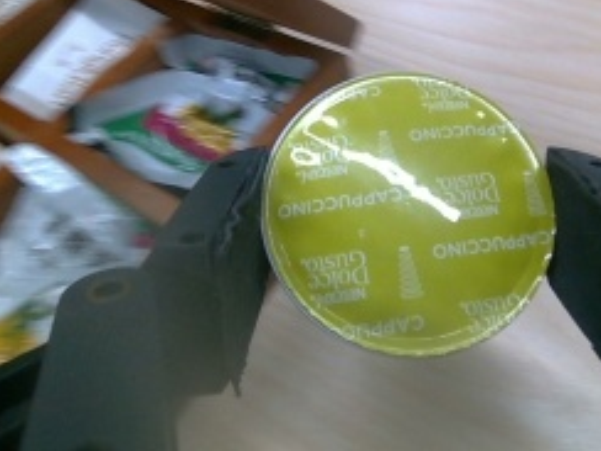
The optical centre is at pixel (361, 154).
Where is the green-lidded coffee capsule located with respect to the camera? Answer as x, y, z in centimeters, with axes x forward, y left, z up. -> [8.3, -0.8, -0.9]
